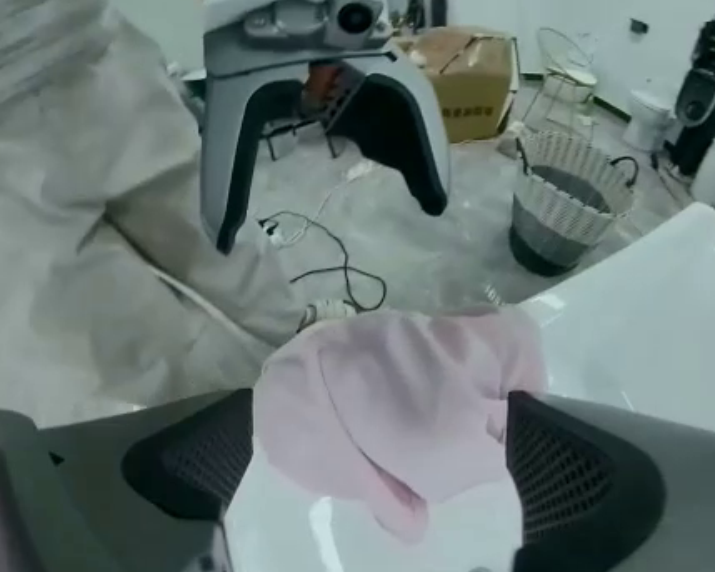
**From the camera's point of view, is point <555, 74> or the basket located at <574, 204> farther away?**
point <555, 74>

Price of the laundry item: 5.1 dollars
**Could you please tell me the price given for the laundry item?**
The price given is 5.1 dollars.

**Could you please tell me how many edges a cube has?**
A cube has 12 edges.

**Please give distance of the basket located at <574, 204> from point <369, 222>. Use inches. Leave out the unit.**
32.5

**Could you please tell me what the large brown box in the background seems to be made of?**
The brown box seems to be made of cardboard.

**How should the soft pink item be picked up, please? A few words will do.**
Pinch a fold and lift gently.

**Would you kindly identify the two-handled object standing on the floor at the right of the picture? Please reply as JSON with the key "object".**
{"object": "basket"}

